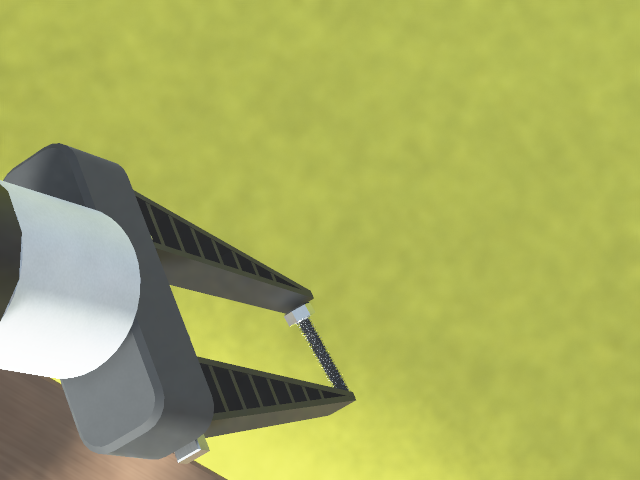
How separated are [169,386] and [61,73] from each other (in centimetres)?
146.2

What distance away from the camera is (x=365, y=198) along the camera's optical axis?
188.9 centimetres

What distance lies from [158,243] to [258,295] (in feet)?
0.23

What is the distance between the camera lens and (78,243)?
474 millimetres

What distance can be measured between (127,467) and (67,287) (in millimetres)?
547

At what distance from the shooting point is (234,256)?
1.975 feet

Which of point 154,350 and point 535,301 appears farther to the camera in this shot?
point 535,301

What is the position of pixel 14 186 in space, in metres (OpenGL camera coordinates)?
(-0.081, 0.014, -0.470)

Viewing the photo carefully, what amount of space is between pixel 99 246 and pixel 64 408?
53.8cm

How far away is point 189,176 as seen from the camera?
1.90 m

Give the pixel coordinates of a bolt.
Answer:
(303,319)

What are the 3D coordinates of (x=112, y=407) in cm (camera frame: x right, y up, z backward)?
(-5.8, -4.7, -49.8)

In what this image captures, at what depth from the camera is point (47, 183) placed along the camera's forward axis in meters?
0.52

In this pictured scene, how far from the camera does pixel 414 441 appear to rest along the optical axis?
6.058ft

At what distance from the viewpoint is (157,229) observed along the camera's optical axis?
0.56m

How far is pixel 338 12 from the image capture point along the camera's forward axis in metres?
1.92

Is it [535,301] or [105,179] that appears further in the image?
[535,301]

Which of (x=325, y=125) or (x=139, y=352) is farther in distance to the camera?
(x=325, y=125)
